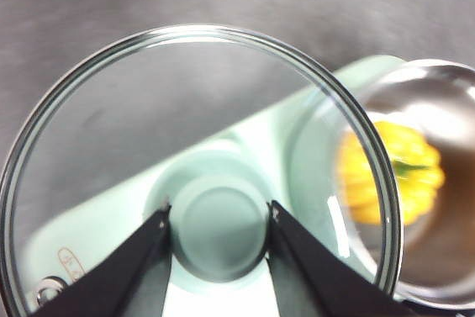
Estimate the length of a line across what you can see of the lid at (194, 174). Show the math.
Physical span ≈ 14.6 cm
Edges: (2, 174), (392, 174)
Span in the image = 392 - 2 = 390 px
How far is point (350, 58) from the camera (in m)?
0.40
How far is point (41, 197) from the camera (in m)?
0.33
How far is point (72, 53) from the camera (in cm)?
34.8
